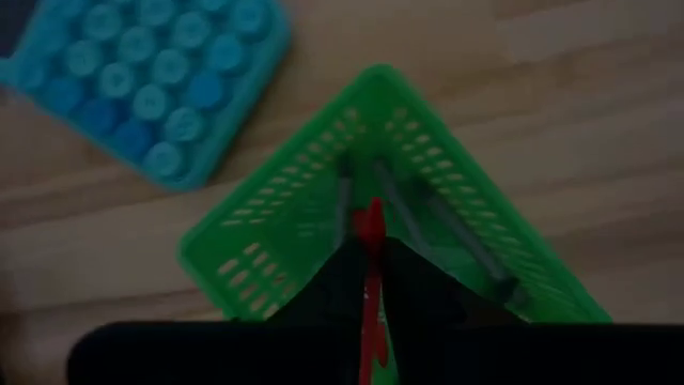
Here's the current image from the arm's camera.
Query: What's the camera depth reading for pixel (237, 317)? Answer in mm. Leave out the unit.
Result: 140
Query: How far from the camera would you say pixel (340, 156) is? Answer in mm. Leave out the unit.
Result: 182
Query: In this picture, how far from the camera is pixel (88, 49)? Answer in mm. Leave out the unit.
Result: 165
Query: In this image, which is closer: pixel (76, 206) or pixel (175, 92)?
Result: pixel (175, 92)
